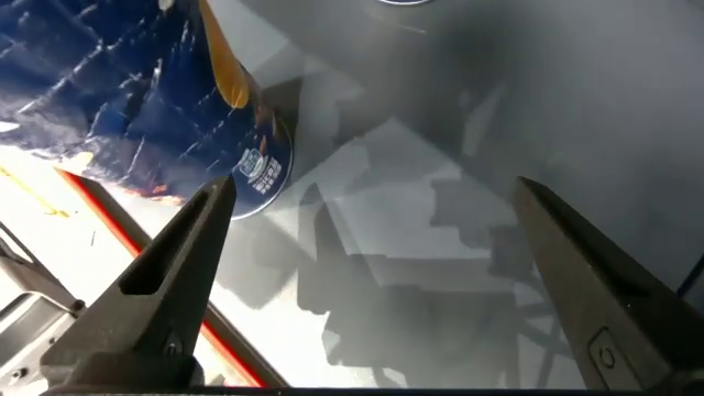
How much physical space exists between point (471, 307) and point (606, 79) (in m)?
0.155

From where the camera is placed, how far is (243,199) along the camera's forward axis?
0.175 m

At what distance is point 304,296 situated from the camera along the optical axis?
189 millimetres

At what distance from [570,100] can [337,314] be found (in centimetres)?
17.9

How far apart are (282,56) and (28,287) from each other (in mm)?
333

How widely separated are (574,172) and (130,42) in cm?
20.9

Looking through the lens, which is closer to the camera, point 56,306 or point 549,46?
point 549,46

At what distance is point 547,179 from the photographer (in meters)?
0.196

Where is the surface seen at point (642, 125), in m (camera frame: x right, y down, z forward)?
(0.165, -0.040, 0.201)

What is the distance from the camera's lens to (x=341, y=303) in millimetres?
186

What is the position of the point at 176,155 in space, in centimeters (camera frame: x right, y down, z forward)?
(-5.7, -1.4, 11.7)

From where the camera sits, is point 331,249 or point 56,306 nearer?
point 331,249

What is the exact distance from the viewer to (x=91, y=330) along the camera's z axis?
0.067 meters

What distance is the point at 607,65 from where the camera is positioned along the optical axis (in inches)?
8.24

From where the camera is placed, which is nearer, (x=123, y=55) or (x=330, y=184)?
(x=123, y=55)

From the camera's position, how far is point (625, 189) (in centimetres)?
19.2

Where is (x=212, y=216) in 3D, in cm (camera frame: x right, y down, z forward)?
(-3.9, 0.5, 10.2)

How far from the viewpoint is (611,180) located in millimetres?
194

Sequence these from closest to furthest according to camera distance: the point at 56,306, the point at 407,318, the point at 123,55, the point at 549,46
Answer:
the point at 123,55 → the point at 407,318 → the point at 549,46 → the point at 56,306

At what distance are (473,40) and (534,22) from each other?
3.8 centimetres

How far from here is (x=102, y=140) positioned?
94 mm

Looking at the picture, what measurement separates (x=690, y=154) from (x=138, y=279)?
0.862 ft

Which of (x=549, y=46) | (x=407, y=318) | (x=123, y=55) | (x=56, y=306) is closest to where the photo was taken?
(x=123, y=55)
